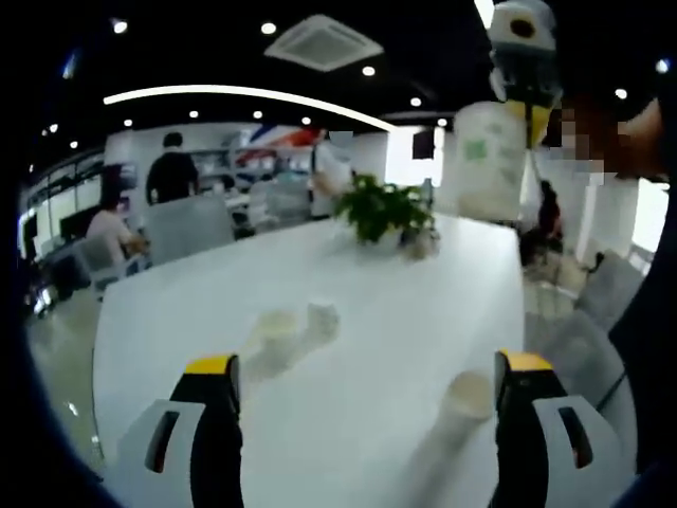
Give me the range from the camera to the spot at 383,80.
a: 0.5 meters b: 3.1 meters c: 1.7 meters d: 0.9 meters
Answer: b: 3.1 meters
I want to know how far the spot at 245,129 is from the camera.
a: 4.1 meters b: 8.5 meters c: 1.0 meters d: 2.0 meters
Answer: a: 4.1 meters
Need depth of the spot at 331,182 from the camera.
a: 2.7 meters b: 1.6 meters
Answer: b: 1.6 meters
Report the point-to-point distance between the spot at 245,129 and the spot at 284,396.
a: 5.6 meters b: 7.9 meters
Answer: a: 5.6 meters
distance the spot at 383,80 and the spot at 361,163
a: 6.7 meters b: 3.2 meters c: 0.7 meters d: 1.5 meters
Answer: b: 3.2 meters
